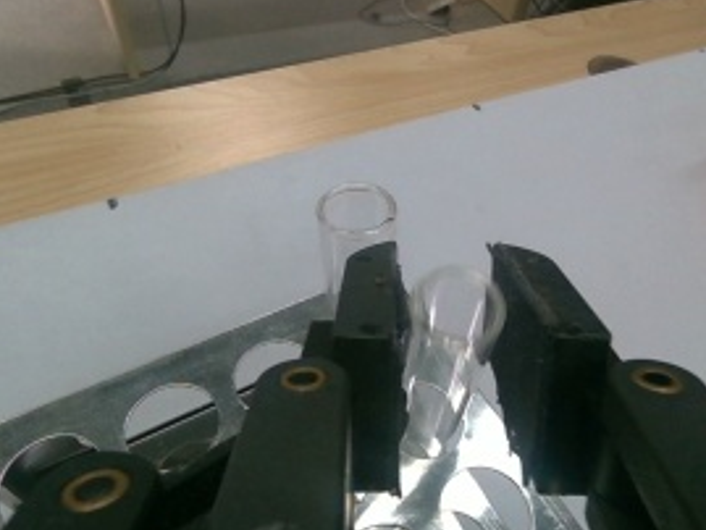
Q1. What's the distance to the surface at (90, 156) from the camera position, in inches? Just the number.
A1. 12.2

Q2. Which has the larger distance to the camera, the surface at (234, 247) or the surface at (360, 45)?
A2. surface at (360, 45)

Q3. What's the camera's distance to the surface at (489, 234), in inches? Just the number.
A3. 10.4

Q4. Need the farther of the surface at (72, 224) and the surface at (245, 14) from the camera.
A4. surface at (245, 14)

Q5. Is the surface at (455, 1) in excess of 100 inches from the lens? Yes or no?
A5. No.

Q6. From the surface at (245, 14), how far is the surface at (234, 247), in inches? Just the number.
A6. 65.9

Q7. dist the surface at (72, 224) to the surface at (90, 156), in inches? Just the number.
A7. 2.9

